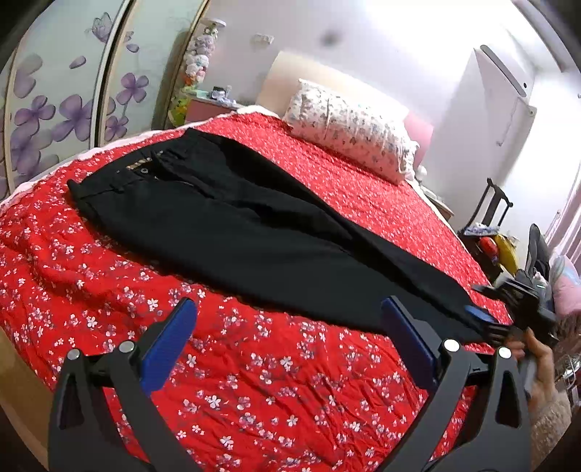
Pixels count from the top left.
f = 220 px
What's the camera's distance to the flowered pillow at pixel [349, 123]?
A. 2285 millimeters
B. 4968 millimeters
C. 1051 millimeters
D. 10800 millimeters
C
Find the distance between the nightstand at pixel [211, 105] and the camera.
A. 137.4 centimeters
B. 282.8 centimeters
A
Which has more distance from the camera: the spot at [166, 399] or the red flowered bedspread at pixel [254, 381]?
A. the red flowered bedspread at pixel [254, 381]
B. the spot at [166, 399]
A
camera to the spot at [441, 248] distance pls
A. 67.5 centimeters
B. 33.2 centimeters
A
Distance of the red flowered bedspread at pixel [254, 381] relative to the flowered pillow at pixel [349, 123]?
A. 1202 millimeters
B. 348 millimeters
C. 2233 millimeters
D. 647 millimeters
A
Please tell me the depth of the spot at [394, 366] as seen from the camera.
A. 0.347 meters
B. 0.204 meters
B
